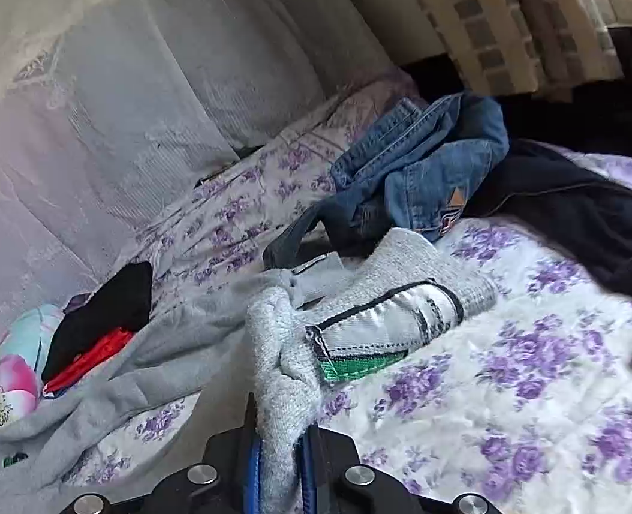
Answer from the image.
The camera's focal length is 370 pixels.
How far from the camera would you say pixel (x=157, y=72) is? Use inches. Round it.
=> 26 in.
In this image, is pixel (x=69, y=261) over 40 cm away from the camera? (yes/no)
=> Yes.
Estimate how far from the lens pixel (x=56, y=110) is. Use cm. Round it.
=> 64 cm.
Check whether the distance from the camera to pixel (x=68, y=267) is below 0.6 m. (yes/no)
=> No.
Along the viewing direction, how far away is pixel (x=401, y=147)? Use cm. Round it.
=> 43 cm.
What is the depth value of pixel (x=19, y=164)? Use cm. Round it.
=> 65 cm.
